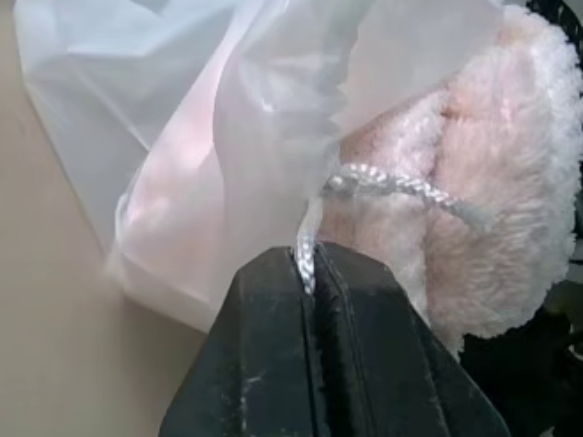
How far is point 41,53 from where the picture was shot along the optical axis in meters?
0.223

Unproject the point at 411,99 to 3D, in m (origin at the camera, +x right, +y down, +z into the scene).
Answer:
(0.021, -0.021, 0.124)

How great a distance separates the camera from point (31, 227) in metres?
0.203

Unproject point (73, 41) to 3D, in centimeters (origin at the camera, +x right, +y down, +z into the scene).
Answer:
(-7.0, -5.7, 22.0)

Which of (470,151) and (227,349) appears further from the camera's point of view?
(470,151)

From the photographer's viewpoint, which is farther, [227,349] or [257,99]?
[257,99]

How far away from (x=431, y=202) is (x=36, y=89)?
15.8 cm

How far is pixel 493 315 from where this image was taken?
0.417 feet

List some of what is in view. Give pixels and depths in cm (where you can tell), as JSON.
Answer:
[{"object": "white cord", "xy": [302, 257]}, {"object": "towel", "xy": [505, 181], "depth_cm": 12.3}]

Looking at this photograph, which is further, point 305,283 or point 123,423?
point 123,423

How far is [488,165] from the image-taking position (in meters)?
0.123

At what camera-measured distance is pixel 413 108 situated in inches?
4.87

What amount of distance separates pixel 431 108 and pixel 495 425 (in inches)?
2.79

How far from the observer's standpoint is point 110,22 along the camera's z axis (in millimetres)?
221

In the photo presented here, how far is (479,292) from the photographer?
0.125 m

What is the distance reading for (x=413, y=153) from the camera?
0.121 meters

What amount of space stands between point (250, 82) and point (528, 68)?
0.054m

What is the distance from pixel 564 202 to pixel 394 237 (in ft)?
0.105
